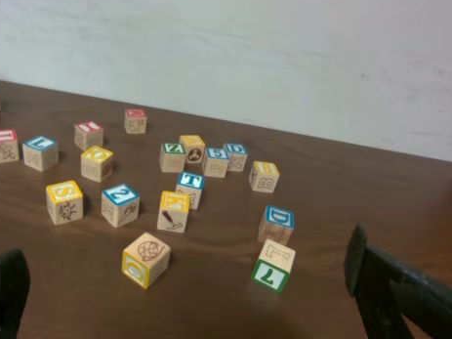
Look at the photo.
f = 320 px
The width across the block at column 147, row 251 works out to 4 centimetres.
